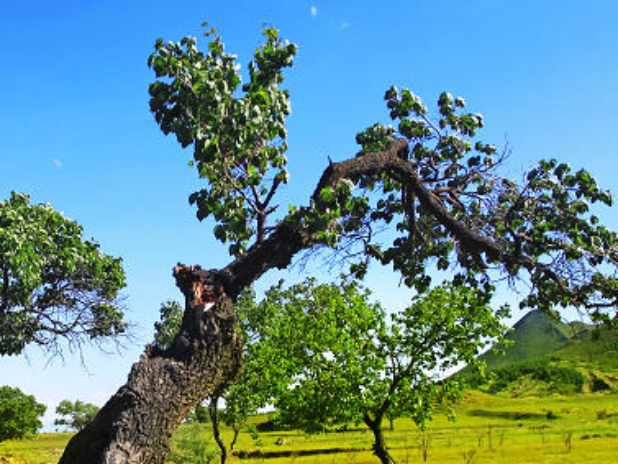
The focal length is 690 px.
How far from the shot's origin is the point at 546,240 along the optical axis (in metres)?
13.0

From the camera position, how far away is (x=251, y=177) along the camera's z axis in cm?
1085

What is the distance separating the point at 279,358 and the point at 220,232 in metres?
19.3

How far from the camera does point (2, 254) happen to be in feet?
45.6

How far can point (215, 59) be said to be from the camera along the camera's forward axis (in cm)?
1052

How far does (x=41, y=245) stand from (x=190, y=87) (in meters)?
6.78

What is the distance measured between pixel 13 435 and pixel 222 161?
227 feet

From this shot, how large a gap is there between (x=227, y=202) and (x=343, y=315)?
63.8 feet

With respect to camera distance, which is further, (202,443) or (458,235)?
(202,443)

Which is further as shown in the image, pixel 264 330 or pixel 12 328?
pixel 264 330

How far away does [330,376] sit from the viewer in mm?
28779

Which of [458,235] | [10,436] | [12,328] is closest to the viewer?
[458,235]

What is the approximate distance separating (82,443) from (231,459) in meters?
44.1

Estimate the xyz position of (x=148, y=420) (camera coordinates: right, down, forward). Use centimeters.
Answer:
(-209, 247, 865)

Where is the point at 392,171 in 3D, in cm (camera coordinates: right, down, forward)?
(135, -100, 1253)

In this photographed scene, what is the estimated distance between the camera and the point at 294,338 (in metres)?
29.6

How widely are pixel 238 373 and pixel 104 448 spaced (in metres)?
2.57

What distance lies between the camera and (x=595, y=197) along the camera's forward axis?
1287 centimetres

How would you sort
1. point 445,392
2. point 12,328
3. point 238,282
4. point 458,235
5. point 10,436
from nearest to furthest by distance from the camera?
point 238,282
point 458,235
point 12,328
point 445,392
point 10,436

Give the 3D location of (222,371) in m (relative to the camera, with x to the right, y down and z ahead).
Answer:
(-1.26, 2.02, 9.81)

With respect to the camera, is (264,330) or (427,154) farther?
(264,330)

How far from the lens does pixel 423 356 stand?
28795mm

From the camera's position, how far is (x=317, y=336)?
29.0m
